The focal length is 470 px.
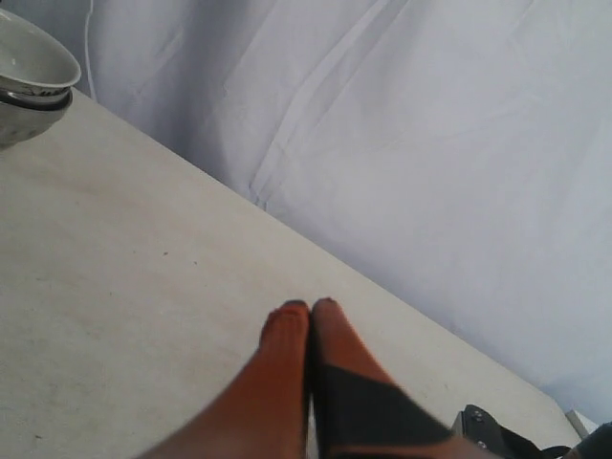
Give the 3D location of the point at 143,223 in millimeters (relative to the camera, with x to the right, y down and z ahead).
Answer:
(-167, 16, 490)

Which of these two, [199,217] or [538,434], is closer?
[199,217]

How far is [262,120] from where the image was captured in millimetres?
711

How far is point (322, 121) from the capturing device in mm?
719

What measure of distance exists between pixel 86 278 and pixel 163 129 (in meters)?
0.385

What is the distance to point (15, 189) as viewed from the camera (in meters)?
0.406

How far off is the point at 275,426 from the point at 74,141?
53.3 centimetres

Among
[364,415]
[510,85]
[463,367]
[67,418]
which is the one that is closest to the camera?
[364,415]

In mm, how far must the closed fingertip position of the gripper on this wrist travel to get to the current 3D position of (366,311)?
595

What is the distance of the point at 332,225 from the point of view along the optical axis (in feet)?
2.643

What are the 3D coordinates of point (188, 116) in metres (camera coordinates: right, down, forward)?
(-0.174, -0.138, 0.710)

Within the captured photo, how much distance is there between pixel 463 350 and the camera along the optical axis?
0.849 m

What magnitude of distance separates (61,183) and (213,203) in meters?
0.212

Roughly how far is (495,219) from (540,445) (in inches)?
14.20

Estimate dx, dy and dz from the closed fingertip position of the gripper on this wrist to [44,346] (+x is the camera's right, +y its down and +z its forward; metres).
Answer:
(-0.173, 0.060, 0.194)

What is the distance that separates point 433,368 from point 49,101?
1.967 feet

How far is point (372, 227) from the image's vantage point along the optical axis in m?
0.812

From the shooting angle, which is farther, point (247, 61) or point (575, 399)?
point (575, 399)

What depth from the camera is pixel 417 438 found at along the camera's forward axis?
0.063 metres

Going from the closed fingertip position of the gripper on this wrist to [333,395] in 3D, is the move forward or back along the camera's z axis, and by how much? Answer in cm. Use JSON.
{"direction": "back", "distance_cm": 4.4}

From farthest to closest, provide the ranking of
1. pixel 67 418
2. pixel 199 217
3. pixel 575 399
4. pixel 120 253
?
pixel 575 399, pixel 199 217, pixel 120 253, pixel 67 418

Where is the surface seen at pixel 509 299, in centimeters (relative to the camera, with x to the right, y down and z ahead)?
(38.2, 17.1, 88.5)

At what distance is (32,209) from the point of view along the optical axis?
401mm

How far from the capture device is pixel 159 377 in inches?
14.00

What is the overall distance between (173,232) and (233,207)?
0.159m

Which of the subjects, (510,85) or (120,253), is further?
(510,85)

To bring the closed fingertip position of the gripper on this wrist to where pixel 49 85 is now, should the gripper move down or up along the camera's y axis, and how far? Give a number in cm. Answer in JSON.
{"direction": "up", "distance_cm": 13.1}
